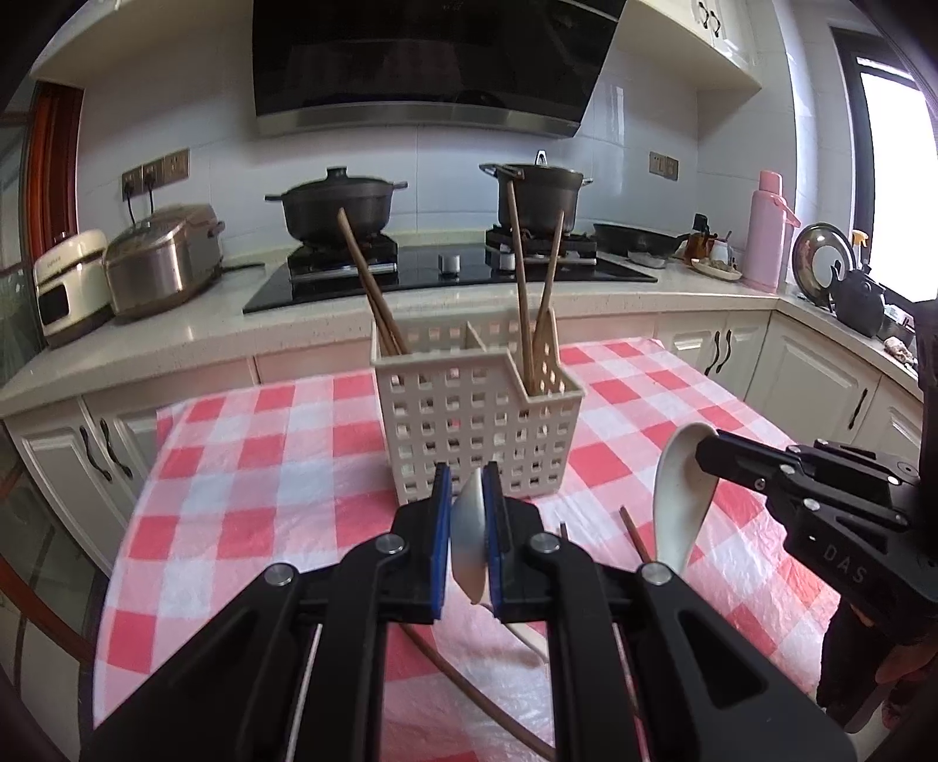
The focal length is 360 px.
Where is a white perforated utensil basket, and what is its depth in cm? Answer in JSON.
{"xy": [478, 411], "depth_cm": 24.2}
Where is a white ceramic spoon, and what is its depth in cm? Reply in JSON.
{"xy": [469, 537], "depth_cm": 11.8}
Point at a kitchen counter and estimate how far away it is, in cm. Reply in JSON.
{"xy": [176, 334], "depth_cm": 41.6}
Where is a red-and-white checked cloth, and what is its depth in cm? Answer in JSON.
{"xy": [264, 469], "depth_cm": 32.6}
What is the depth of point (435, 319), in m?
0.29
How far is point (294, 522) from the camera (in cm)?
27.1
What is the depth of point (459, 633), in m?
0.20
